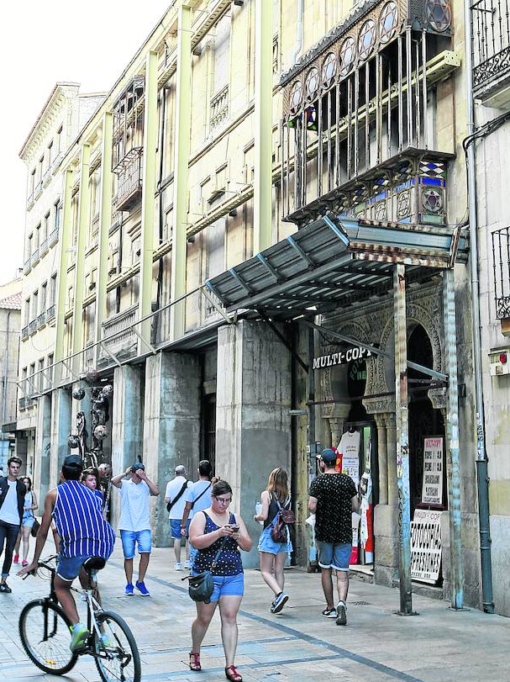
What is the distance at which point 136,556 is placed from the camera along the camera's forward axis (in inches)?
739

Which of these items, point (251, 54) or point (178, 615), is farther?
point (251, 54)

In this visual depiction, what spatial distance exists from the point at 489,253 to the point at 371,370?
11.1 feet

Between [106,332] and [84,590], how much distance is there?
19.9 m

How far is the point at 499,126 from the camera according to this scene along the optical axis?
11.2 m

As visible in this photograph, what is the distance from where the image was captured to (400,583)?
10.6 metres

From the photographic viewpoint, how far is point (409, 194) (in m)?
12.5

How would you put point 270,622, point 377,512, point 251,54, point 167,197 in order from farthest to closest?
point 167,197, point 251,54, point 377,512, point 270,622

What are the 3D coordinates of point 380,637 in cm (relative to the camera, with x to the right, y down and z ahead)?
(127, 300, 926)

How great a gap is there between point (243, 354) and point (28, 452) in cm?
2916

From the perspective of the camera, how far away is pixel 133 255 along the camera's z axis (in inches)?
1045

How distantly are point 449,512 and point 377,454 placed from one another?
291 centimetres

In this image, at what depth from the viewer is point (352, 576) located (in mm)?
14080

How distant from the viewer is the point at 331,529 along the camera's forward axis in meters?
10.4

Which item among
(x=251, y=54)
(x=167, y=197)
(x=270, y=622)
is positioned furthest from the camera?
(x=167, y=197)

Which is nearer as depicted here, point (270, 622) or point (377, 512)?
point (270, 622)

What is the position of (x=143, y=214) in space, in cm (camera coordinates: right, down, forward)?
(-295, -333, 2393)

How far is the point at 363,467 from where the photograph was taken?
14.5 meters

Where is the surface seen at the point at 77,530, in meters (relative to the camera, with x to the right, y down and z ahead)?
(-1.47, 1.56, 7.54)

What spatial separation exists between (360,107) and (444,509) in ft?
20.4

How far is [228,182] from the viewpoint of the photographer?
1978 cm

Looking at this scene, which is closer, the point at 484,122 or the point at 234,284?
the point at 484,122

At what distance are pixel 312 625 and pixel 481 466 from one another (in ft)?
9.31
